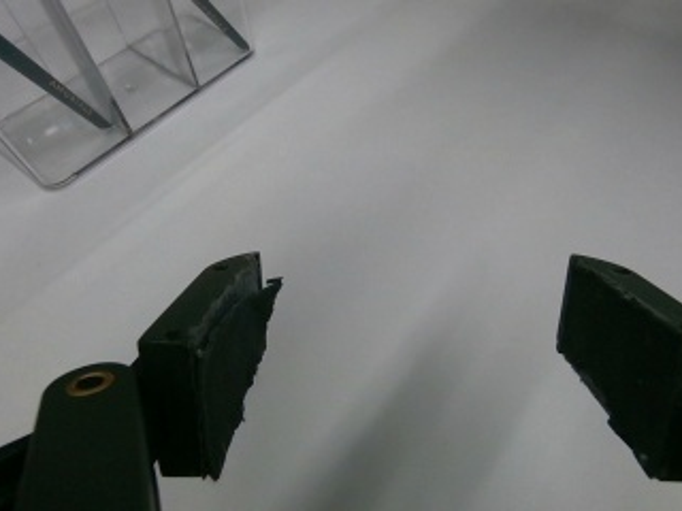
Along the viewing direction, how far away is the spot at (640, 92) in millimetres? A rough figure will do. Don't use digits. two hundred thirty-three millimetres
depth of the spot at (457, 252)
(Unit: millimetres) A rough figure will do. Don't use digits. one hundred eighty-five millimetres
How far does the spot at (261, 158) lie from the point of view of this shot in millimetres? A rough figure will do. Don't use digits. two hundred fourteen millimetres
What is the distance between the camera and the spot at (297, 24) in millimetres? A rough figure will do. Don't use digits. two hundred sixty-eight millimetres
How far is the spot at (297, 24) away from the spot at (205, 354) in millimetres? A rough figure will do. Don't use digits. two hundred forty-seven millimetres
